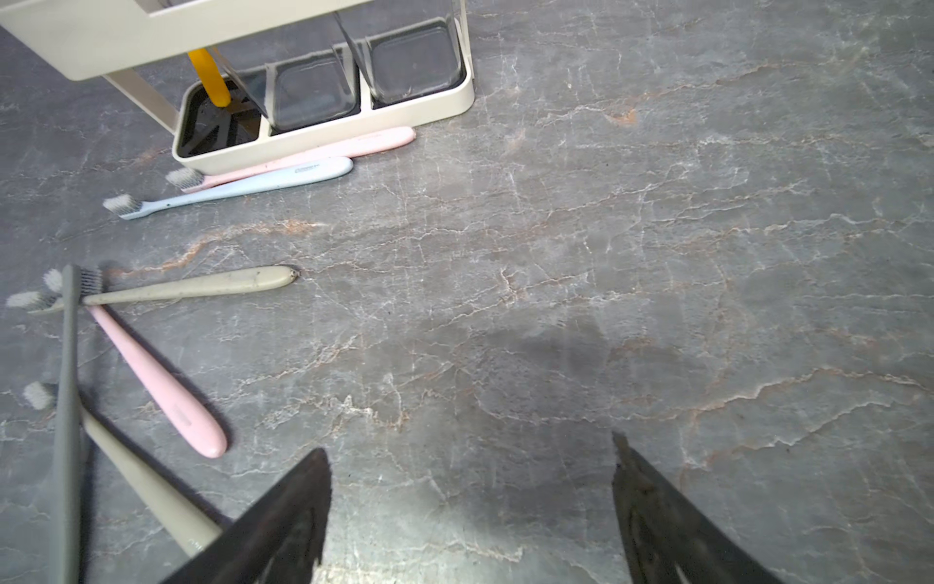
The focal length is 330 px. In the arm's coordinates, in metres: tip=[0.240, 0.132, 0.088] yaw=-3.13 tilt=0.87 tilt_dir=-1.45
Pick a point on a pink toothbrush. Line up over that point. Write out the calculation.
Pink toothbrush: pixel (312, 154)
Spot straight below the gripper: (491, 454)
Error right in the picture ~ -0.128 m
Error up in the picture ~ 0.186 m
Picture right, in the arm's axes = (cos(yaw), sin(yaw)) = (cos(-3.13), sin(-3.13)) = (-1.000, -0.012)
Picture up, in the arm's axes = (-sin(yaw), cos(yaw)) = (0.012, -1.000)
Move = error right * picture right + error up * picture up = -0.128 * (-1.000, -0.012) + 0.186 * (0.012, -1.000) = (0.130, -0.184) m
New position = tip + move = (0.240, 0.132) + (0.130, -0.184) = (0.370, -0.052) m
Length of the move = sqrt(0.130**2 + (-0.184)**2) = 0.225 m
Lined up before moving (within 0.02 m)? 0.225 >= 0.02, so no
